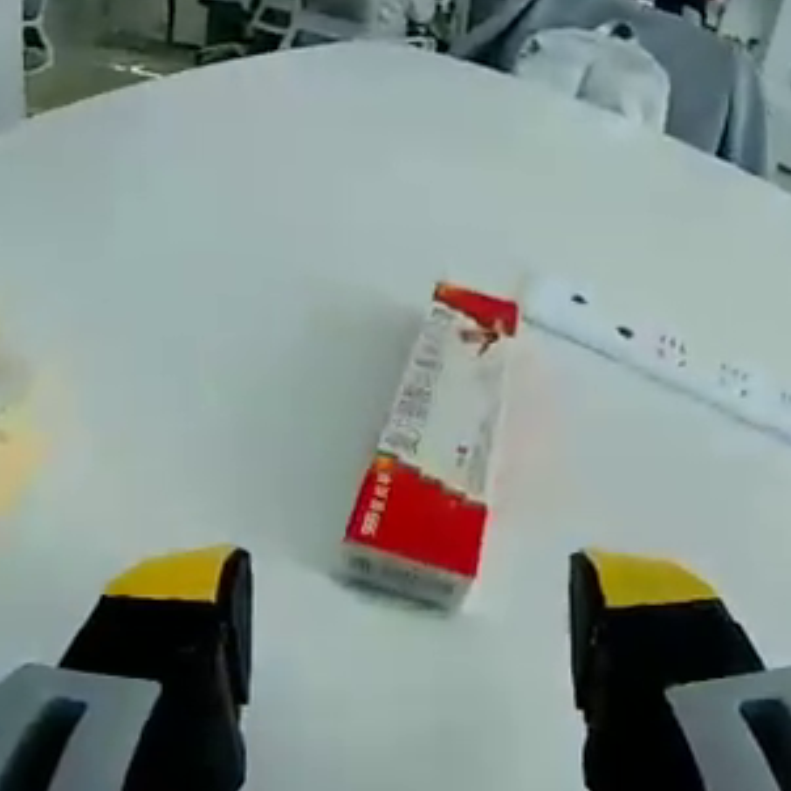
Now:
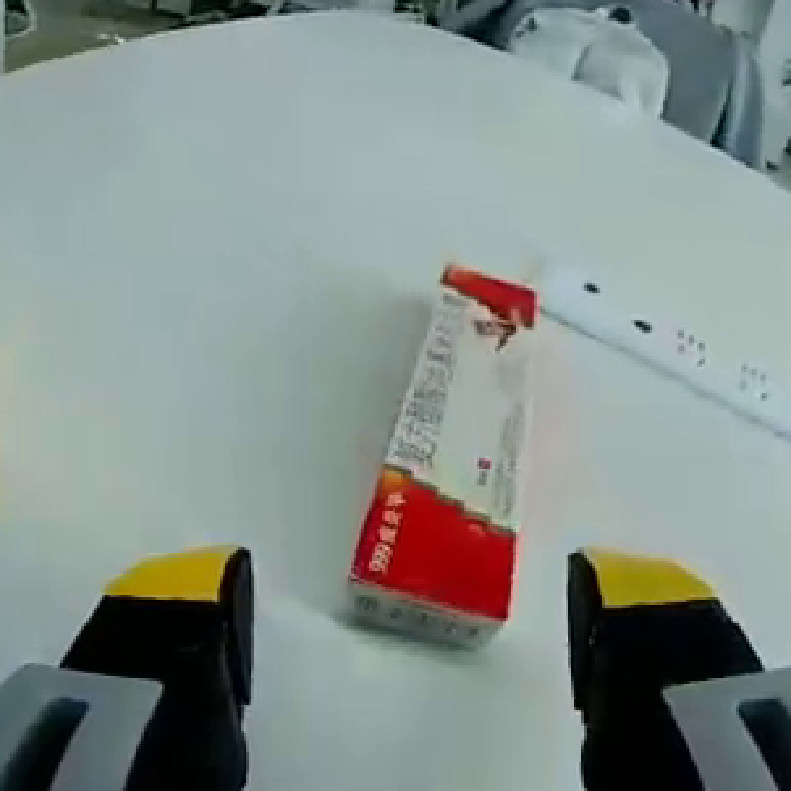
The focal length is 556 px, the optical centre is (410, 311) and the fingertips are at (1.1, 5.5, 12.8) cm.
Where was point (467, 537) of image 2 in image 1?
[445, 509]
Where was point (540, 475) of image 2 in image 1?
[519, 467]
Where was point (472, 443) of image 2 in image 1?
[453, 433]
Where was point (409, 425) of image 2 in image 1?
[399, 419]
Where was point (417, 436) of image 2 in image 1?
[405, 428]
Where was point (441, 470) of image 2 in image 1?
[424, 455]
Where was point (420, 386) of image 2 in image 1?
[408, 387]
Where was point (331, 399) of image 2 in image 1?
[335, 403]
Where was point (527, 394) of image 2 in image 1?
[504, 393]
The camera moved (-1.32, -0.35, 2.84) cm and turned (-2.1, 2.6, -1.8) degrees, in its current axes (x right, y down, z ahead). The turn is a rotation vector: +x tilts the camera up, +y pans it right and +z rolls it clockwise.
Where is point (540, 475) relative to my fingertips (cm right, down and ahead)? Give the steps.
Match in image 1: (519, 467)
Lens distortion: small
Corrected for the turn = (519, 467) rotated by (2.1, -2.6, 1.8) degrees = (488, 447)
Disparity in x = 488 − 540 = -52 px
Pixels from centre = 488 − 410 = 78 px
Depth = (focal length × move right − pixels from centre × move ahead) / disparity = (556 × (-1.32) − 78 × 2.84) / (-52) = (-733.92 − 221.52) / (-52) = -955.44 / (-52) = 18.4 cm
Right of the camera ≈ 4.5 cm
Down from the camera ≈ 5.7 cm
From the fingertips = (right, down, depth) − fingertips = (4.5, 5.7, 18.4) − (1.1, 5.5, 12.8) = (3.4, 0.2, 5.6) cm
Between the fingers? no
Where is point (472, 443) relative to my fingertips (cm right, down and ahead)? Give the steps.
Match in image 1: (453, 433)
Lens distortion: small
Corrected for the turn = (453, 433) rotated by (2.1, -2.6, 1.8) degrees = (424, 412)
Disparity in x = 424 − 472 = -48 px
Pixels from centre = 424 − 410 = 14 px
Depth = (focal length × move right − pixels from centre × move ahead) / disparity = (556 × (-1.32) − 14 × 2.84) / (-48) = (-733.92 − 39.76) / (-48) = -773.68 / (-48) = 16.1 cm
Right of the camera = (x − centre x) × depth / focal length = (472 − 410) × 16.1 / 556 = 1.8 cm
Down from the camera = (y − centre y) × depth / focal length = (443 − 311) × 16.1 / 556 = 3.8 cm
From the fingertips = (right, down, depth) − fingertips = (1.8, 3.8, 16.1) − (1.1, 5.5, 12.8) = (0.7, -1.7, 3.3) cm
Between the fingers? no
